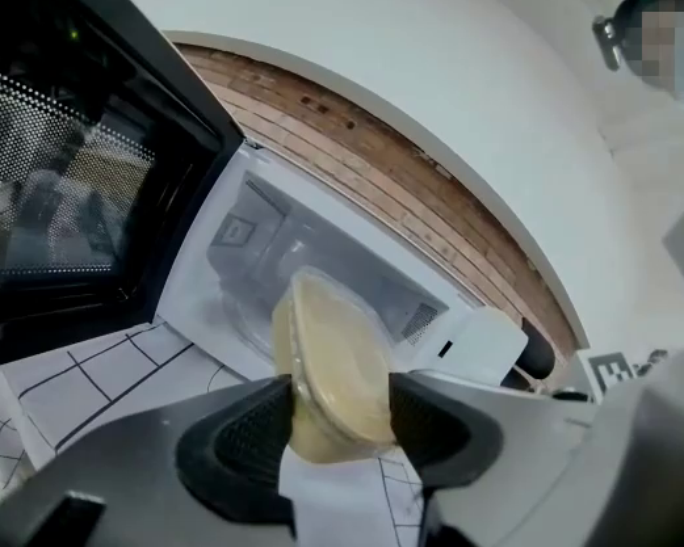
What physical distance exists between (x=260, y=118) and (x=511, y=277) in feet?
3.94

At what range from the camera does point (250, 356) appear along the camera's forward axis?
0.707 ft

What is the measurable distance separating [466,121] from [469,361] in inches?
28.30

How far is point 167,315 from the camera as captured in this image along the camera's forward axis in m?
0.19

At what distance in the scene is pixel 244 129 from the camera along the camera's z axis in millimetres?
587

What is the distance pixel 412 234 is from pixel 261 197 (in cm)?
54.6

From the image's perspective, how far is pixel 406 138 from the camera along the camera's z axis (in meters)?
0.63

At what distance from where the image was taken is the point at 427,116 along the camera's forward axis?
489 millimetres

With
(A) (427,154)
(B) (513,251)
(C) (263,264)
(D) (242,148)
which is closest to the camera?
(D) (242,148)

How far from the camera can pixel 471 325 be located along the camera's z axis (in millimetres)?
219

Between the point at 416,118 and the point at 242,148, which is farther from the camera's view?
the point at 416,118

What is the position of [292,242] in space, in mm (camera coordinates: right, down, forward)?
(-120, -77, 467)

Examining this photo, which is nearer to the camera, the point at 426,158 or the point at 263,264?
the point at 263,264

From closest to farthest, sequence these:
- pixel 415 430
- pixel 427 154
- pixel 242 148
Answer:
pixel 415 430 < pixel 242 148 < pixel 427 154

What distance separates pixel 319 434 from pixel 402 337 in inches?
8.53

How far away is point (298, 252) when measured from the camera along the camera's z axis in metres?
0.47

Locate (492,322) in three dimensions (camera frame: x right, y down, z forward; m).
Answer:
(0.177, 0.056, 0.198)

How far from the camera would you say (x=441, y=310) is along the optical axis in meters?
0.23

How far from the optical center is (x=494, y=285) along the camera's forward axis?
2.364 feet

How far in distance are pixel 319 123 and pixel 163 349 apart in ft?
2.53

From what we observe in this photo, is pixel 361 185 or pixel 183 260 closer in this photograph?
pixel 183 260

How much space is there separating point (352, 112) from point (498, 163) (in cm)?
53.8

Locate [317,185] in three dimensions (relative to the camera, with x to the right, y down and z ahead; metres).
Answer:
(-0.025, -0.090, 0.192)
